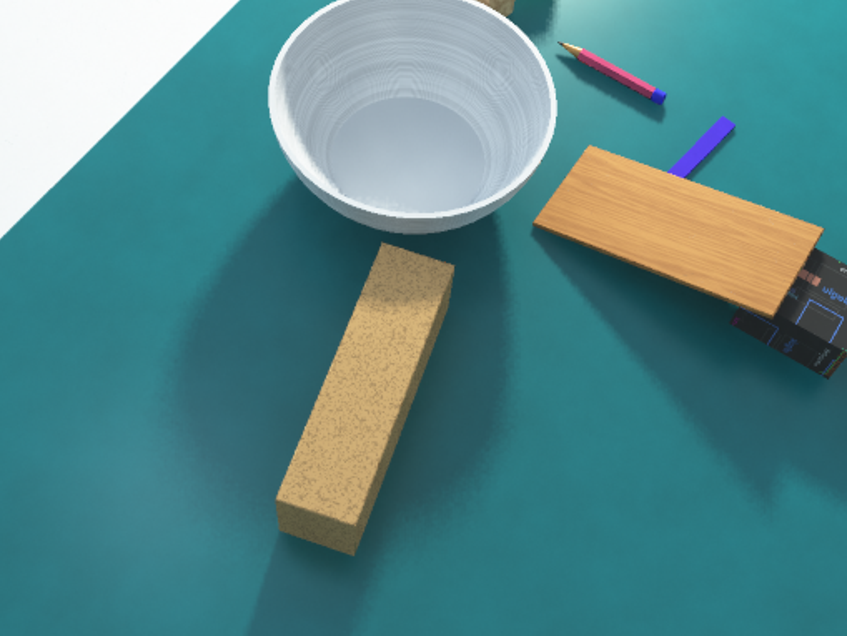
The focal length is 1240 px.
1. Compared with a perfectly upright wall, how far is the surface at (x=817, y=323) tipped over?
About 89°.
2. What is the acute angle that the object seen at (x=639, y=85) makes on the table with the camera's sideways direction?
About 33°.
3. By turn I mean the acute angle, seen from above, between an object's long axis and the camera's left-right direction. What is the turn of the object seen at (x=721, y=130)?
About 48°.
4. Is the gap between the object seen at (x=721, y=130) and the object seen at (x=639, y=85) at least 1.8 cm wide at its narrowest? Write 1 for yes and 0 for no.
1
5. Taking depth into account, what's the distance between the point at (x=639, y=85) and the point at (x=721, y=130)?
About 6.7 cm.
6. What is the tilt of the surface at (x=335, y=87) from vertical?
About 37°.
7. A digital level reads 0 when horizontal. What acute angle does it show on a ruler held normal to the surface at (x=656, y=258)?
About 75°.
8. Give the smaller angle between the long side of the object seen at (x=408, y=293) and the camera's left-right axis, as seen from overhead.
About 71°.
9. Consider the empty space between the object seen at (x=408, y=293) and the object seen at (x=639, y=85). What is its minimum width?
About 22.7 cm.
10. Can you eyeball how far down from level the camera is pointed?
About 61°.
